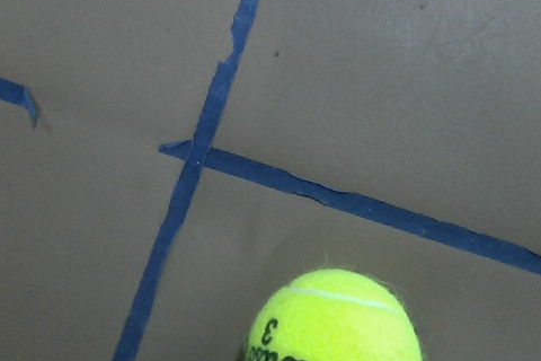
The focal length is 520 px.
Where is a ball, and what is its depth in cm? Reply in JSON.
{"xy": [331, 340], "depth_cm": 18.0}
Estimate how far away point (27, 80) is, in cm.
25.6
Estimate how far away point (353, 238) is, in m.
0.24
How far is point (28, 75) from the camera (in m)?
0.26
